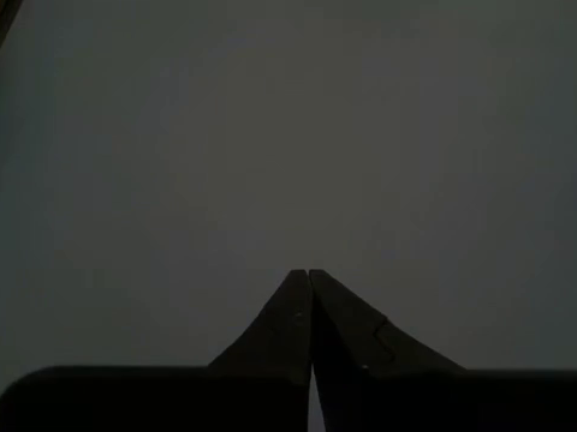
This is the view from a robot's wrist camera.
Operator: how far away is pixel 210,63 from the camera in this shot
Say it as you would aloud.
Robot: twenty-four centimetres
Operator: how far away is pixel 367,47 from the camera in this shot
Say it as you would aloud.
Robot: twenty-five centimetres
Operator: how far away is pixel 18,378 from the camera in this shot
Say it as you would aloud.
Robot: sixteen centimetres
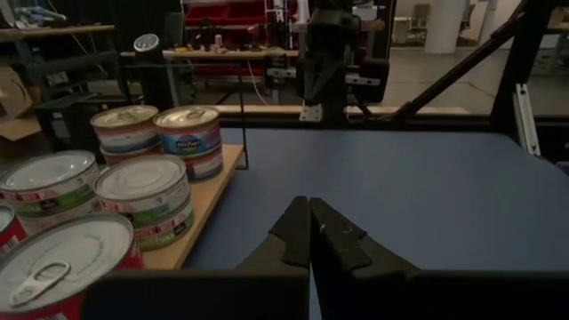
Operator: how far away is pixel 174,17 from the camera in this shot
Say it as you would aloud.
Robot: three hundred thirty-nine centimetres
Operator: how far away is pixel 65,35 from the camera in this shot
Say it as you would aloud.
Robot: three hundred twenty-seven centimetres
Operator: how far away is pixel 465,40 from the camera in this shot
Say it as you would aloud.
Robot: four hundred eighty-nine centimetres
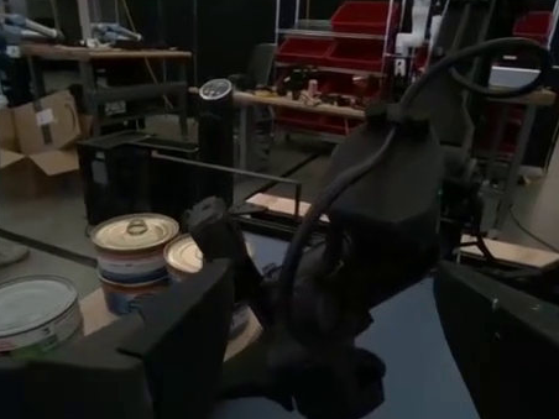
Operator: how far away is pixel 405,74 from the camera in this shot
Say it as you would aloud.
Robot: two hundred fifty-three centimetres
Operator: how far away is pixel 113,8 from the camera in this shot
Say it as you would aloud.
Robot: four hundred sixty-eight centimetres
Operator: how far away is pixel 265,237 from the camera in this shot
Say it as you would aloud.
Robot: seventy centimetres
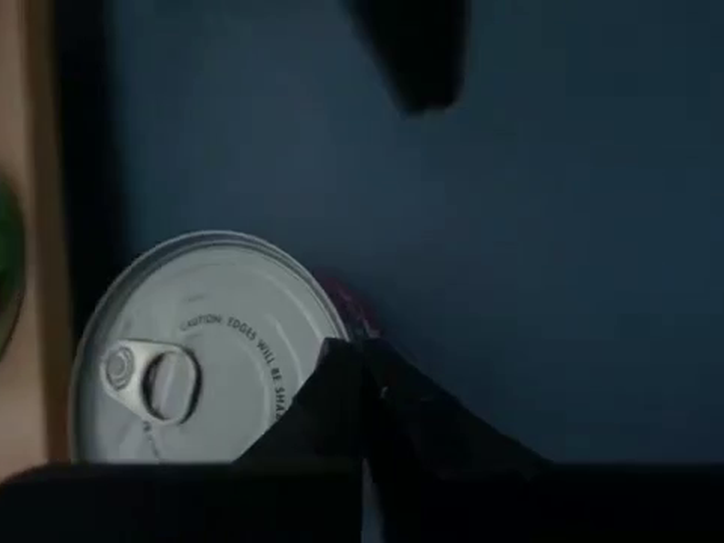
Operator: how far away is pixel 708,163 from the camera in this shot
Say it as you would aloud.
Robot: eleven centimetres
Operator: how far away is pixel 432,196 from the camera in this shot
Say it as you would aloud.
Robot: thirteen centimetres
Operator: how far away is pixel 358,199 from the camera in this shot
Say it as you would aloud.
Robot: fifteen centimetres
